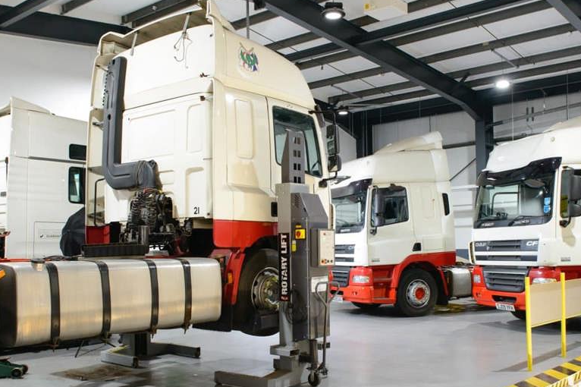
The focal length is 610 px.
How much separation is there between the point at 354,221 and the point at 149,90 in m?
5.79

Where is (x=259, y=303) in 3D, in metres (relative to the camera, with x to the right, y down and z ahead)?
(-0.31, 1.11, 6.00)

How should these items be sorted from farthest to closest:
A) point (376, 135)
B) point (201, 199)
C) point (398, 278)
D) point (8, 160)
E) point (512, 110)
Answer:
point (376, 135)
point (512, 110)
point (398, 278)
point (8, 160)
point (201, 199)

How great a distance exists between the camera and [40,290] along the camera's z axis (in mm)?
4146

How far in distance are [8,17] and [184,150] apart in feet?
26.9

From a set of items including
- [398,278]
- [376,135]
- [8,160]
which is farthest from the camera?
[376,135]

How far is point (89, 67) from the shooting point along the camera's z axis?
14142 millimetres

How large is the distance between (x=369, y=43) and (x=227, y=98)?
873cm

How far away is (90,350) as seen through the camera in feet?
26.1

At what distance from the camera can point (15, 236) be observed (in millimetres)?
9118

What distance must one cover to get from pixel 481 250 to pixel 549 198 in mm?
1431

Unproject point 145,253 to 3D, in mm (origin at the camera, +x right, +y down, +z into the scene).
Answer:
(-1334, 559, 5581)

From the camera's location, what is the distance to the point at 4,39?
41.8 feet

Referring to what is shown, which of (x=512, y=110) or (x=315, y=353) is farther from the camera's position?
(x=512, y=110)

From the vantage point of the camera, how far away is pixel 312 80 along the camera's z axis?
1796 cm

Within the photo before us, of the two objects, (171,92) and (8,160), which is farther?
(8,160)

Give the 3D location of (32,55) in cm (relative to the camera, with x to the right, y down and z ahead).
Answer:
(-541, -288, 1309)

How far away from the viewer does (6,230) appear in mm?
9041

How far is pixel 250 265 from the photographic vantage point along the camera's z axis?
599 centimetres

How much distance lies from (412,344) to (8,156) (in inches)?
254

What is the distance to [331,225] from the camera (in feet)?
23.2

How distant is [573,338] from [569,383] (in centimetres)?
293

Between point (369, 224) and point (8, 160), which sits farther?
point (369, 224)
